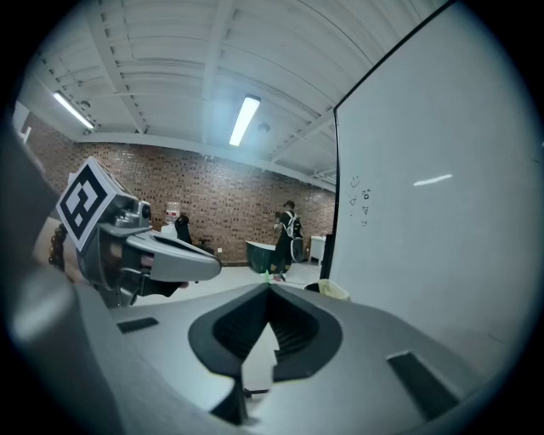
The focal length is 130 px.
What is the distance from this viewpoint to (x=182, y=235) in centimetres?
207.7

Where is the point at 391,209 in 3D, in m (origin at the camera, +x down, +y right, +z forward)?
(-0.016, 0.279, 0.237)

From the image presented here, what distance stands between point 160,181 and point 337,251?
10.637 feet

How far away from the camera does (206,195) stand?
8.579 feet

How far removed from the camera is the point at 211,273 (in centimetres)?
10.8

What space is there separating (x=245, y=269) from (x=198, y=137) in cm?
315.9

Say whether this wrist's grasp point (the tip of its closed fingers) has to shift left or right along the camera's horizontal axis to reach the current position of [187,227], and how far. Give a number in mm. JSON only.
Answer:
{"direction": "left", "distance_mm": 1620}

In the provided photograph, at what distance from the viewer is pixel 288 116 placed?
74.11 inches

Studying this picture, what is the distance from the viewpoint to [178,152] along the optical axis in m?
2.305

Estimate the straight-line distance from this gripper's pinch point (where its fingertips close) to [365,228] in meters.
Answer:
0.334

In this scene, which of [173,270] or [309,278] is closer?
[173,270]

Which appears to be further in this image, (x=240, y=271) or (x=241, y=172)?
(x=241, y=172)

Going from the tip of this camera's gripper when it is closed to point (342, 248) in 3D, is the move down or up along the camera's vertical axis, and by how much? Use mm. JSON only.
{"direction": "down", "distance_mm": 54}

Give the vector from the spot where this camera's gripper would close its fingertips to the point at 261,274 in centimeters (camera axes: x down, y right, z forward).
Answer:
(118.0, -21.6, 245.6)

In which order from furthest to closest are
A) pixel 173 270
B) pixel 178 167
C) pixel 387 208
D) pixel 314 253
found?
pixel 314 253 → pixel 178 167 → pixel 387 208 → pixel 173 270

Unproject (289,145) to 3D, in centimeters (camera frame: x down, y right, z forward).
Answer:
(-151.2, 37.3, 253.2)

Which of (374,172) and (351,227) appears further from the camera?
(351,227)

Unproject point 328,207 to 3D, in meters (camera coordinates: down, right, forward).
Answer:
(-0.302, 1.976, 4.272)

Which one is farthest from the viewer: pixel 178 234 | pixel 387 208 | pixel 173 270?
pixel 178 234

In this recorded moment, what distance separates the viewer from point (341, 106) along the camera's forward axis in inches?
16.19

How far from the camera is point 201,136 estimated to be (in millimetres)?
2320

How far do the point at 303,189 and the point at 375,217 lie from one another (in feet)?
11.965

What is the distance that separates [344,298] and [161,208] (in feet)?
10.372

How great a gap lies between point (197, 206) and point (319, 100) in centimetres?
295.4

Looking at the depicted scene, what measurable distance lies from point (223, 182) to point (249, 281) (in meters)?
2.179

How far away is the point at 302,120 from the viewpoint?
193.5 centimetres

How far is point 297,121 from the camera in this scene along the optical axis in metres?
1.981
